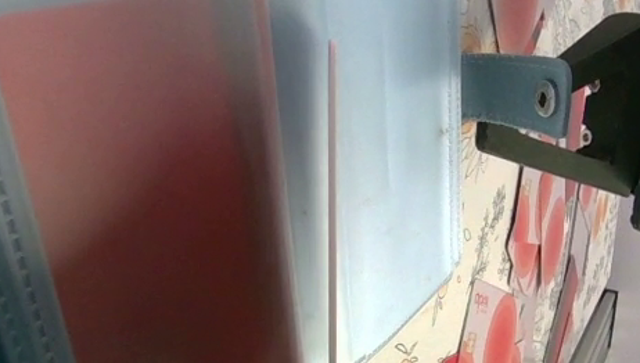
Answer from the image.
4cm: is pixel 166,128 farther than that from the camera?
yes
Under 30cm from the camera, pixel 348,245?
yes
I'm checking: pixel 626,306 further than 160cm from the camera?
no
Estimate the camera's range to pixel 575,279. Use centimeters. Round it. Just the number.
47
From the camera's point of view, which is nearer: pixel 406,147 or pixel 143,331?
pixel 143,331
